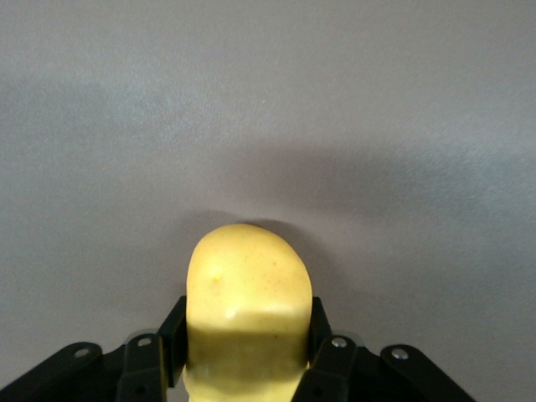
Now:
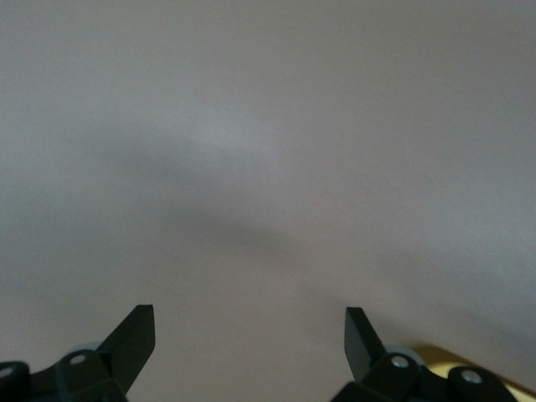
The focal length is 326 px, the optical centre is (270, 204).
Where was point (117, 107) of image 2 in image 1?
[80, 120]
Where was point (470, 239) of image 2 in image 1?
out of view
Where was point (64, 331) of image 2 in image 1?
out of view
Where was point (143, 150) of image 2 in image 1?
[176, 211]
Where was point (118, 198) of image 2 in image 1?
[140, 323]
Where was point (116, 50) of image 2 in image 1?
out of view
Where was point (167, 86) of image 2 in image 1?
[206, 49]
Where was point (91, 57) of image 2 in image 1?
out of view
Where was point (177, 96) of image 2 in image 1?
[236, 72]
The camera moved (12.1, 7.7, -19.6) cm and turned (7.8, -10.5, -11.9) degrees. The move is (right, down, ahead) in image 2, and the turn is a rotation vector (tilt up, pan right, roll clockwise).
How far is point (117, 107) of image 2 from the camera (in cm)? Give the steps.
Match in image 1: (80, 120)
Lens distortion: small
With the camera's turn undone = (80, 120) rotated by (-7.8, 10.5, 11.9) degrees = (171, 143)
Parallax in x = 171 − 117 = 54 px
Pixels from centre = 171 − 270 = -99 px
Depth = (focal length × move right − pixels from centre × move ahead) ÷ parallax = (326 × 12.1 − (-99) × (-19.6)) ÷ 54 = (3944.6 − 1940.4) ÷ 54 = 2004.2 ÷ 54 = 37.1 cm
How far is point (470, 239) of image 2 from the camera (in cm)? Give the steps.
Match in image 1: out of view, so can't triangulate
Depth by eye ≈ 27.1 cm
